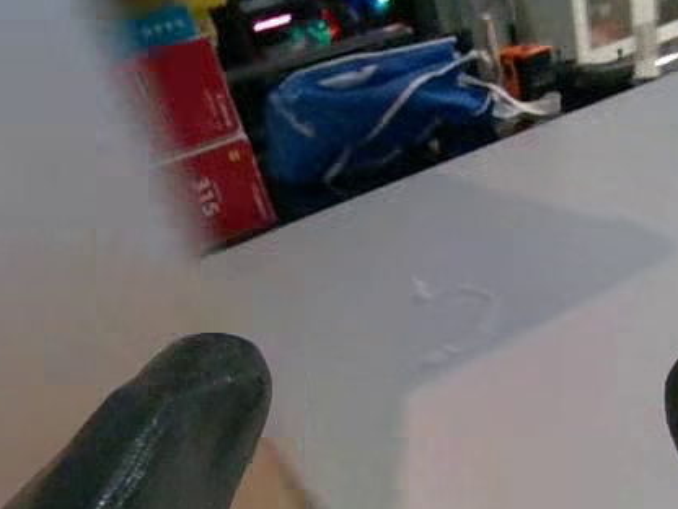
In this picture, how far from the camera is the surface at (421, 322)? 436 millimeters
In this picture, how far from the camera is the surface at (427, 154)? 891 millimeters
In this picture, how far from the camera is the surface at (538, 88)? 930 millimeters
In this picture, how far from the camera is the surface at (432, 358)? 392 millimeters
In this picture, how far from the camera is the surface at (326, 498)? 312 millimeters
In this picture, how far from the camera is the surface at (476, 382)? 356 millimeters
